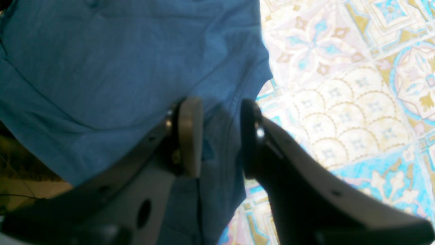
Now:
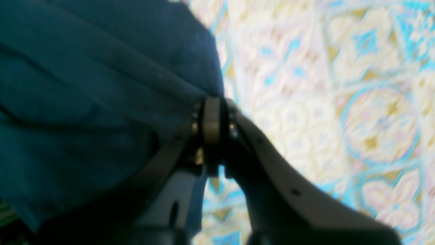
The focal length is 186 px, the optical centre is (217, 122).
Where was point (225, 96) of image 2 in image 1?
[264, 86]
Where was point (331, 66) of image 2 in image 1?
[365, 36]
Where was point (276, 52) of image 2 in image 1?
[304, 38]
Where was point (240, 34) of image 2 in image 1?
[267, 32]
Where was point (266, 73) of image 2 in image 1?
[299, 58]
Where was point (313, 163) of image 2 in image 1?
[369, 133]
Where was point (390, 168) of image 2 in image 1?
out of view
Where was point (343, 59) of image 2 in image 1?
[376, 26]
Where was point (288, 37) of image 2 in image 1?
[313, 22]
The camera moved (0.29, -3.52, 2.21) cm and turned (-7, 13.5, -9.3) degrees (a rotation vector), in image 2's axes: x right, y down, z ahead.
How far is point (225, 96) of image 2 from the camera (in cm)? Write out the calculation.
Same point in image 1: (264, 86)
Lens distortion: small
With the camera's turn undone = (264, 86) rotated by (7, -13.5, 9.3) degrees = (227, 68)
Disparity in y = 68 − 96 = -28 px
Pixels from centre = 68 − 122 = -54 px
Depth = (focal length × move down − pixels from centre × move ahead) / disparity = (186 × (-3.52) − (-54) × 2.21) / (-28) = (-654.72 − (-119.34)) / (-28) = -535.38 / (-28) = 19.1 cm
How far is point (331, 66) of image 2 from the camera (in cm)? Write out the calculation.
Same point in image 1: (365, 36)
Lens distortion: small
With the camera's turn undone = (365, 36) rotated by (7, -13.5, 9.3) degrees = (321, 42)
Disparity in y = 42 − 66 = -24 px
Pixels from centre = 42 − 122 = -80 px
Depth = (focal length × move down − pixels from centre × move ahead) / disparity = (186 × (-3.52) − (-80) × 2.21) / (-24) = (-654.72 − (-176.8)) / (-24) = -477.92 / (-24) = 19.9 cm
